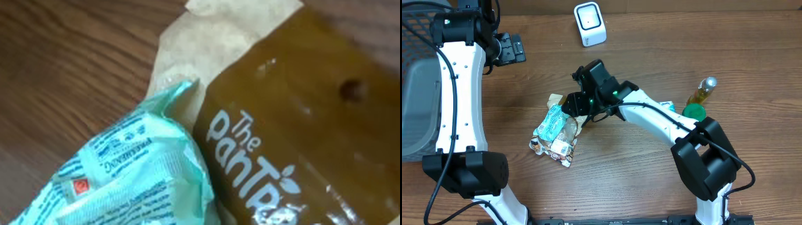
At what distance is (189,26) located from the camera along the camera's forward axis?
6.95 inches

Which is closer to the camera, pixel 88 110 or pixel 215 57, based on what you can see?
pixel 215 57

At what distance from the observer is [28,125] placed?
25.9 cm

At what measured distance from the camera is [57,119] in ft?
0.803

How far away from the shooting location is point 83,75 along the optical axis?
234mm

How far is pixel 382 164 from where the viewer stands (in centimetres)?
12.9

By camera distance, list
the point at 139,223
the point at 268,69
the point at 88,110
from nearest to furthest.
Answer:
the point at 139,223 → the point at 268,69 → the point at 88,110

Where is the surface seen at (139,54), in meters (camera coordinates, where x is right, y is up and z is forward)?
(-0.029, 0.027, 0.214)

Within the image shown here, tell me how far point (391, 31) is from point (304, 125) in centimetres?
4.6

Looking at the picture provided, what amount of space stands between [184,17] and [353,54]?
70 mm

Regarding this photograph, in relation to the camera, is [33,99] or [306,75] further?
[33,99]

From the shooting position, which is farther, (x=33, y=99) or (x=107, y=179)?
(x=33, y=99)

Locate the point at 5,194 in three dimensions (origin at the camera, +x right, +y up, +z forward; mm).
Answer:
(-120, -50, 269)

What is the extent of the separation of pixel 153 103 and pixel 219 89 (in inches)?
0.92

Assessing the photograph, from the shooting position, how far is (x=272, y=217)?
0.442 feet

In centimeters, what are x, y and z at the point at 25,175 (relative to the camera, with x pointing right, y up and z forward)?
(-10.3, -3.7, 25.9)

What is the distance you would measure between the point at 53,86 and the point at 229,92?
5.21 inches

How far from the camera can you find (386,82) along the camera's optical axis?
13.9cm

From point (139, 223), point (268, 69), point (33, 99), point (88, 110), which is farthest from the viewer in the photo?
point (33, 99)

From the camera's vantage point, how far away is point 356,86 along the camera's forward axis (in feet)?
0.462

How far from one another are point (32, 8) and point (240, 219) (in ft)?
0.620

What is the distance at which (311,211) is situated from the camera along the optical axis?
132 millimetres
